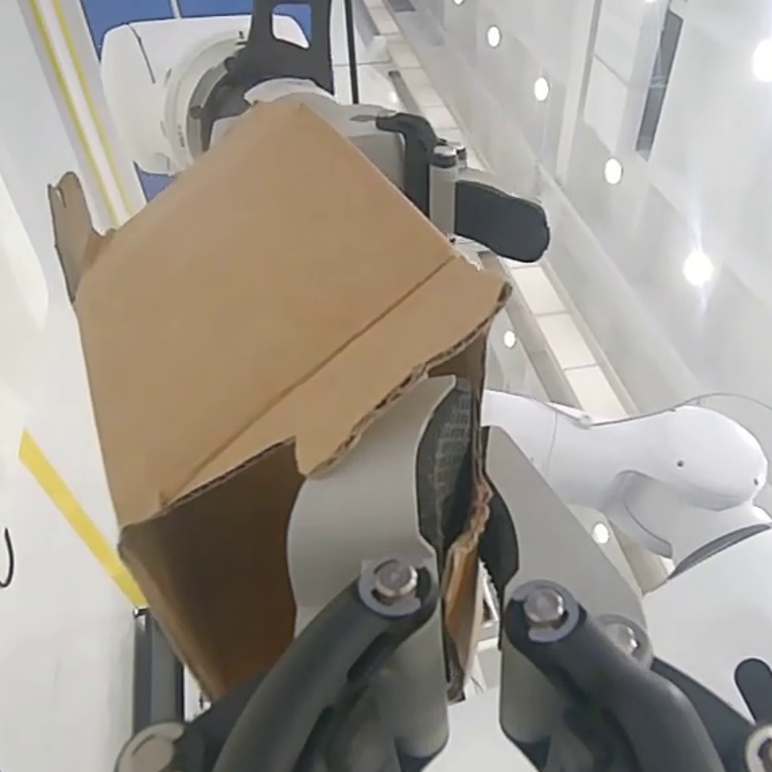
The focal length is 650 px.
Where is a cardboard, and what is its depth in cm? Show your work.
Location: (258, 314)
Edge pixels: (109, 485), (384, 178)
Size in the image = √((384 - 109)² + (485 - 178)²) = 412 px
Physical size ≈ 8.0 cm
Distance from the camera = focal length × physical size / size in the image = 650 × 8.0 / 412 = 12.6 cm
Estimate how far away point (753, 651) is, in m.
0.410
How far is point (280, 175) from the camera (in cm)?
13.9
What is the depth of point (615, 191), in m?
6.247
